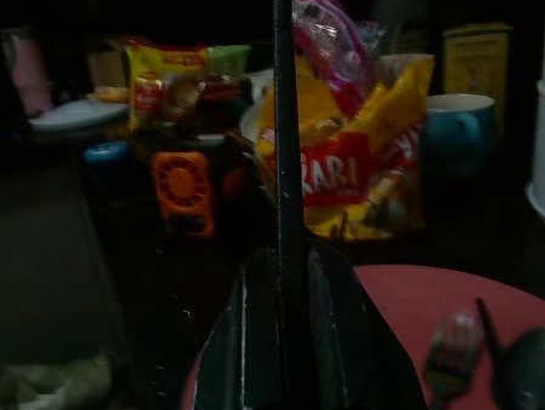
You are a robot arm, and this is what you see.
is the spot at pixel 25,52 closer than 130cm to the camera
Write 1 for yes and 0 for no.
1
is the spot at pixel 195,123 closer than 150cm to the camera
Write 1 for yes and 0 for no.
1
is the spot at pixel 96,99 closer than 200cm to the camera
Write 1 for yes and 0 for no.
1
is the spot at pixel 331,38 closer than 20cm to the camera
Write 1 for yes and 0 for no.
0
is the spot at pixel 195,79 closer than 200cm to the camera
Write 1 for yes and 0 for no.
1
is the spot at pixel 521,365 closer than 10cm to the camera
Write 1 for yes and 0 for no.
0
